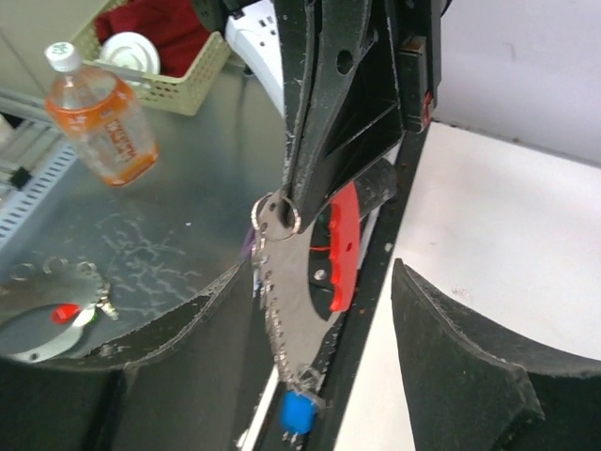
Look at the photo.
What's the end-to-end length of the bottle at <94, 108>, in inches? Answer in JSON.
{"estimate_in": 7.4}
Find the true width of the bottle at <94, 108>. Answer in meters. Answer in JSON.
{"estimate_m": 0.094}
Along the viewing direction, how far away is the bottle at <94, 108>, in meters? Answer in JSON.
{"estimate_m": 0.473}
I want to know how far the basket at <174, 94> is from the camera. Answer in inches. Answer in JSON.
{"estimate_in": 24.7}
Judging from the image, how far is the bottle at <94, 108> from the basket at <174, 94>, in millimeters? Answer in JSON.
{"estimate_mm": 172}
